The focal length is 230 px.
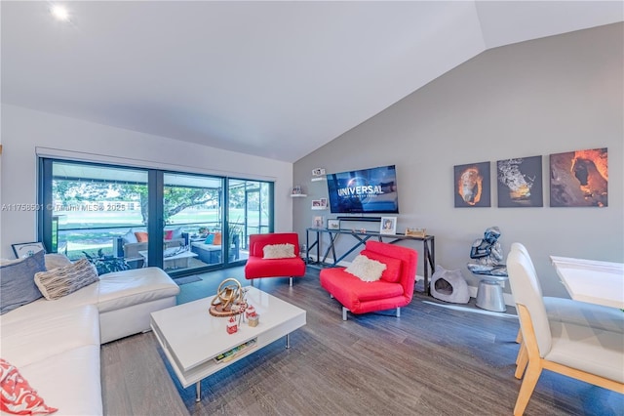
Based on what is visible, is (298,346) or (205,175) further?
(205,175)

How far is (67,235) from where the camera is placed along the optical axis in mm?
3004

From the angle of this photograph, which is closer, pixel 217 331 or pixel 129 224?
pixel 217 331

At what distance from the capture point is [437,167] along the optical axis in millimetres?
3414

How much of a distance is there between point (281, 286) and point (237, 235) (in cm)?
180

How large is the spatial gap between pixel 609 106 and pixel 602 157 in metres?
0.52

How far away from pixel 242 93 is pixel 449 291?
3813mm

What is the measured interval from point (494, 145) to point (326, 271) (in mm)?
2773

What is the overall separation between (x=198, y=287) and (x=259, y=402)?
8.02ft

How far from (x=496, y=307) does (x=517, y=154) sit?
1.87 m

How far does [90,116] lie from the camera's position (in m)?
2.89

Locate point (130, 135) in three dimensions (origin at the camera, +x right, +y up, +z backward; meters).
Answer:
(-2.67, 1.07, -3.32)

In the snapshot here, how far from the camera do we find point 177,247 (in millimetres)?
3994

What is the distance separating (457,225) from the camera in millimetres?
3238

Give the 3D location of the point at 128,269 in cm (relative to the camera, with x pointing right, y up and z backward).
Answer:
(-282, -94, -347)

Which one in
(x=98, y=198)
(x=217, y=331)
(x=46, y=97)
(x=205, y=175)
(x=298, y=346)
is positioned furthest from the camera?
(x=205, y=175)

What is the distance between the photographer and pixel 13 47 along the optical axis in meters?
1.93

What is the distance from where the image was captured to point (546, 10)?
228 centimetres

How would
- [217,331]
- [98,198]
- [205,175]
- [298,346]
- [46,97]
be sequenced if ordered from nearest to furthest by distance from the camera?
[217,331]
[298,346]
[46,97]
[98,198]
[205,175]

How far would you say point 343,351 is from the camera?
2000 millimetres

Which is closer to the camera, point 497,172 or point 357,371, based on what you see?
point 357,371

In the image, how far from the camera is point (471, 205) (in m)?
3.10

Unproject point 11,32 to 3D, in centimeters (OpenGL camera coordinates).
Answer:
(-242, 141, -182)
